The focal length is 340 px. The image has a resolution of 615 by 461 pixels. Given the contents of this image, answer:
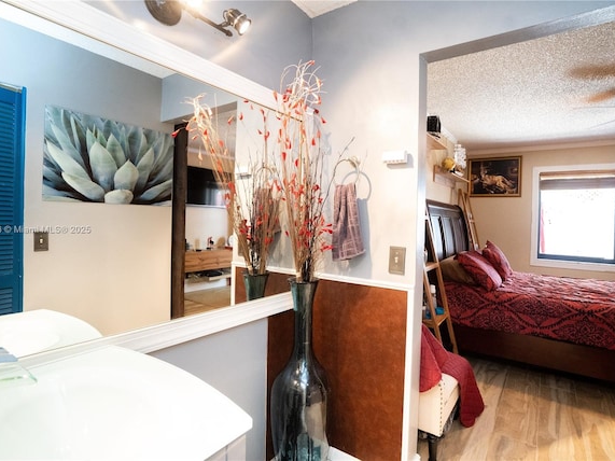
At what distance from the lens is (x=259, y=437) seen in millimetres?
1675

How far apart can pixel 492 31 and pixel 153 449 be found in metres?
1.80

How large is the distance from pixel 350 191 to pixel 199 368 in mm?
1071

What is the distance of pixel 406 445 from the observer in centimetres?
165

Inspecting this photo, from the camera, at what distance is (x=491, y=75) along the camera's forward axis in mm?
2707

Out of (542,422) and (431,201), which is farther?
(431,201)

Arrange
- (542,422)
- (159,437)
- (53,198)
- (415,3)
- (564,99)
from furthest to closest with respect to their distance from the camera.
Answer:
(564,99) → (542,422) → (415,3) → (53,198) → (159,437)

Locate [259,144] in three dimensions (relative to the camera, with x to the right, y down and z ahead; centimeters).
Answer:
(-24, -42, 166)

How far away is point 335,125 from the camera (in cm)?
186

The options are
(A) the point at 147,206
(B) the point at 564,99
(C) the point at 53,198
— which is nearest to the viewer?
(C) the point at 53,198

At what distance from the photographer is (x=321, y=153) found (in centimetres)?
190

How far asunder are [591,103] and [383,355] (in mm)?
3352

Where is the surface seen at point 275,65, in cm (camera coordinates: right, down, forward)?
(-16, -83, 169)

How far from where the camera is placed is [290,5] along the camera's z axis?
1.76 metres

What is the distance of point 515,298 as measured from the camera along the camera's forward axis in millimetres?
3060

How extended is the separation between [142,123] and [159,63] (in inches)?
8.8

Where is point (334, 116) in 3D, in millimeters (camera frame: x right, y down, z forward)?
(146, -626, 1862)

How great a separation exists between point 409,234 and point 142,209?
117 centimetres

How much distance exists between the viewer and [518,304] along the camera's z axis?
3.04 meters

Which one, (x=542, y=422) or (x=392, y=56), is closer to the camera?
(x=392, y=56)

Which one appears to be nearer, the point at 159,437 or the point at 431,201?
the point at 159,437

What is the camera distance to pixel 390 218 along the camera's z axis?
169 cm

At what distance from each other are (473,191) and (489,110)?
2.31m
